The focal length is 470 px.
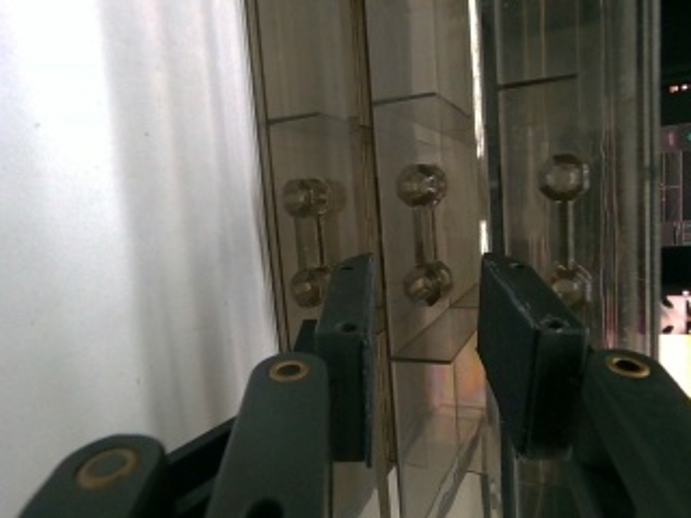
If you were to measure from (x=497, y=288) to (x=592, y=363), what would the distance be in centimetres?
2.4

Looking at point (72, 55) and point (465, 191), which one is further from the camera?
point (465, 191)

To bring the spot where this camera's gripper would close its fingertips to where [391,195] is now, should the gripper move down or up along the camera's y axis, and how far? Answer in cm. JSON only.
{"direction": "up", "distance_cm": 2.3}

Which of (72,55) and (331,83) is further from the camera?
(331,83)

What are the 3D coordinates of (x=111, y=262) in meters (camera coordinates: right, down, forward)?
(-0.049, 0.001, 0.103)

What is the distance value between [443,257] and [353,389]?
0.041 metres

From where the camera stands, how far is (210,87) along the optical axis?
0.420 ft

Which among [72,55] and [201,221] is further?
[201,221]

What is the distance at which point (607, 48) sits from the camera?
9.9 centimetres

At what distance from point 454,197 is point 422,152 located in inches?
0.63

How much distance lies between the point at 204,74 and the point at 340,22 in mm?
38

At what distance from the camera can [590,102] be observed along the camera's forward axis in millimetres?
102

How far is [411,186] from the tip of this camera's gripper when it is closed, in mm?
27

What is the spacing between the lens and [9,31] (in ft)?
0.287

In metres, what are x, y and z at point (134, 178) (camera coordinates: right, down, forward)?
(-0.046, -0.018, 0.108)

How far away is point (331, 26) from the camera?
12.7 cm

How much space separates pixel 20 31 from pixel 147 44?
28mm

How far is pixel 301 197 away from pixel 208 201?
24 millimetres

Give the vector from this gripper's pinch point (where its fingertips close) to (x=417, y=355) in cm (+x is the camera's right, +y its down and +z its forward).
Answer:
(-0.2, 1.6, 0.0)

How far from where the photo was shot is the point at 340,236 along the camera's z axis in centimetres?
13.2

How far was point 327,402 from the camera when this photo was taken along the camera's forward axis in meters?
0.062

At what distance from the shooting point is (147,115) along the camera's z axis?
0.366ft

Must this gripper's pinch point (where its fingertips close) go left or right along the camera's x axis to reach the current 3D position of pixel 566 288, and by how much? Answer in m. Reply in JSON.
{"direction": "right", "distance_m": 0.031}

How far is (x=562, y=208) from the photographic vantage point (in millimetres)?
105

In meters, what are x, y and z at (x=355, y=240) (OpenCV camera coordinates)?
(0.003, -0.005, 0.126)
